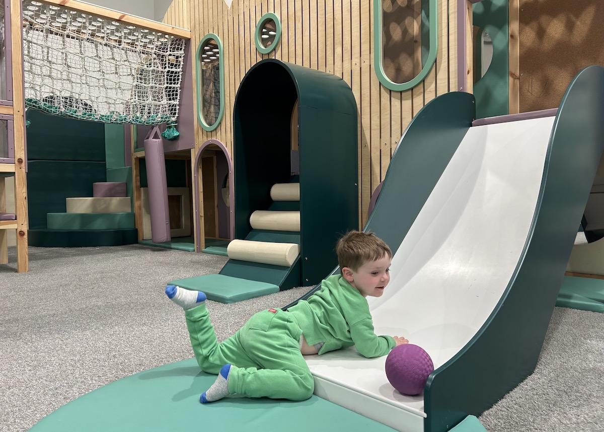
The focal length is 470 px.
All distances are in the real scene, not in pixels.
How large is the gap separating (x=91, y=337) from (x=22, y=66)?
10.4ft

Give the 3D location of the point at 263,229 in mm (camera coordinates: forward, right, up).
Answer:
(3852, -318, -110)

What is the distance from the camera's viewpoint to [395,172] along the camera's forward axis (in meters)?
2.56

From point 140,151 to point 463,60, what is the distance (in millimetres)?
4760

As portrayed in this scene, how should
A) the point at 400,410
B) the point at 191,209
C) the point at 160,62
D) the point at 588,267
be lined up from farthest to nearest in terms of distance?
the point at 191,209
the point at 160,62
the point at 588,267
the point at 400,410

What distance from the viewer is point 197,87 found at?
5.69 m

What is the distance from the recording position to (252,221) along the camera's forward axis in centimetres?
391

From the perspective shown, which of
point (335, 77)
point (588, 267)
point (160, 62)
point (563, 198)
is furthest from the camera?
point (160, 62)

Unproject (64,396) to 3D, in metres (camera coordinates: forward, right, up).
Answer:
(1.63, -0.83, -0.63)

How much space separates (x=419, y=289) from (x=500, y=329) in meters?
0.73

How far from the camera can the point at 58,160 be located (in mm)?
7465

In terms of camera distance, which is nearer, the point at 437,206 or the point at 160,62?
the point at 437,206

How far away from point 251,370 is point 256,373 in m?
0.02

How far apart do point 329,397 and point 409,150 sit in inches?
63.4

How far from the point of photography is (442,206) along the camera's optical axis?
262cm

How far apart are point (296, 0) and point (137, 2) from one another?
6429mm

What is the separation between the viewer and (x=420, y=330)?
6.09 ft

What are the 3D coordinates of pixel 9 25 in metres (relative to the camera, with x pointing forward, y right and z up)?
(4.21, -2.64, 1.72)

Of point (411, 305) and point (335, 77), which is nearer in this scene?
point (411, 305)

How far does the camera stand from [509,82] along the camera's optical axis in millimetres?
3939

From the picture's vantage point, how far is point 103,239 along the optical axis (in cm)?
659

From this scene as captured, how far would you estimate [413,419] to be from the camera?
124 cm

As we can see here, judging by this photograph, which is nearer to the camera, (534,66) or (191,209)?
(534,66)
